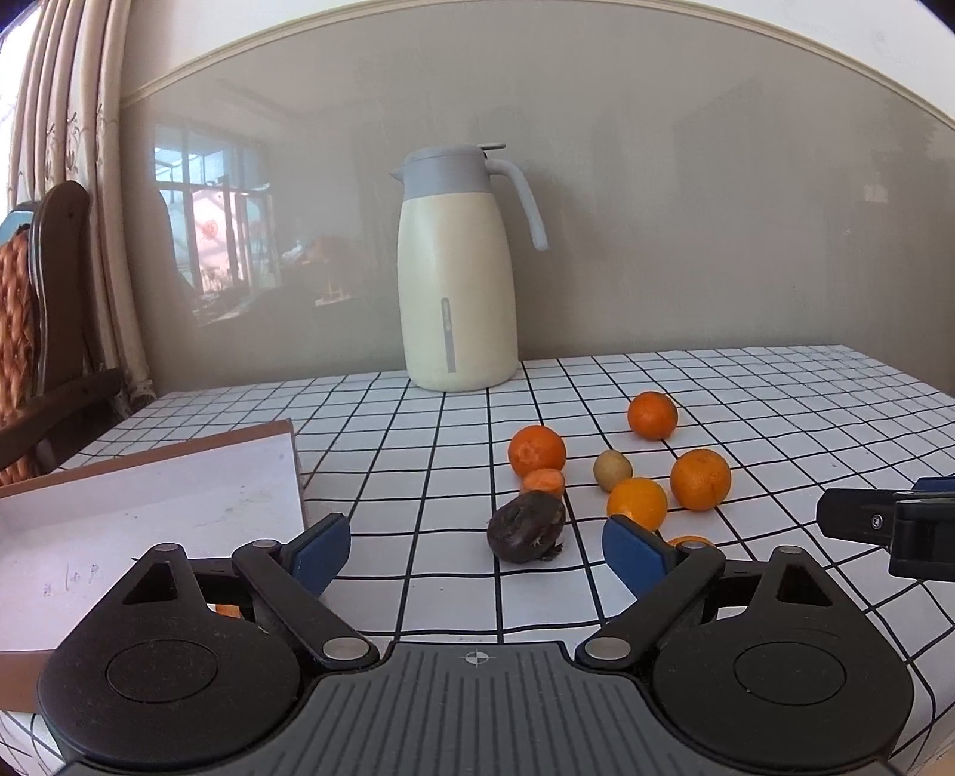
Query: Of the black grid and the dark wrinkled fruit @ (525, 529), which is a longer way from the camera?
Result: the black grid
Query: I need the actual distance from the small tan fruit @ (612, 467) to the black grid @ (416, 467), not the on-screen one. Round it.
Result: 6 inches
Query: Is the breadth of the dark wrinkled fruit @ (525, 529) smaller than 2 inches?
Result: yes
